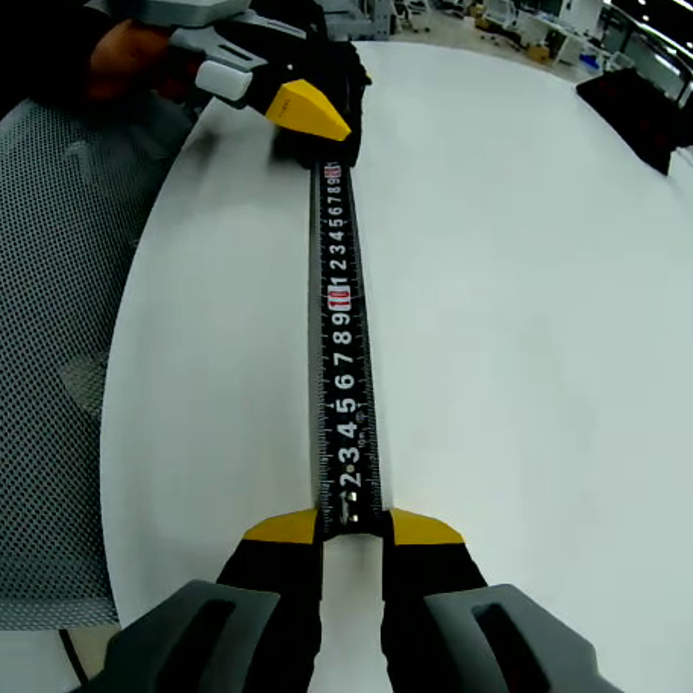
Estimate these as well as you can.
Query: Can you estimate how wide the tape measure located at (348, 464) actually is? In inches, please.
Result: 0.8 inches.
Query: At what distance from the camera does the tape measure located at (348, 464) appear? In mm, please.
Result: 113 millimeters.
